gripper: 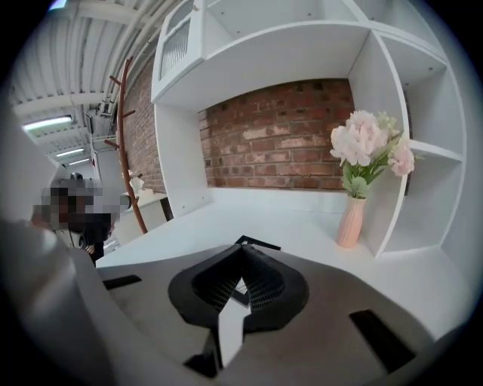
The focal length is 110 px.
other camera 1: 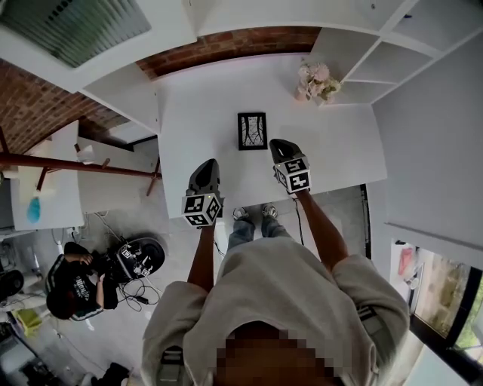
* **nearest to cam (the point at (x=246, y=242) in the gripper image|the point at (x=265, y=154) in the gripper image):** The point at (x=246, y=242) in the gripper image
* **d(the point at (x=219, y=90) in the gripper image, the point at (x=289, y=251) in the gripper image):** 23.6 in
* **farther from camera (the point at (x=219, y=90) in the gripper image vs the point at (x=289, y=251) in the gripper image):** The point at (x=219, y=90) in the gripper image
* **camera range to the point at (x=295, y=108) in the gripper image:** 15.8 in
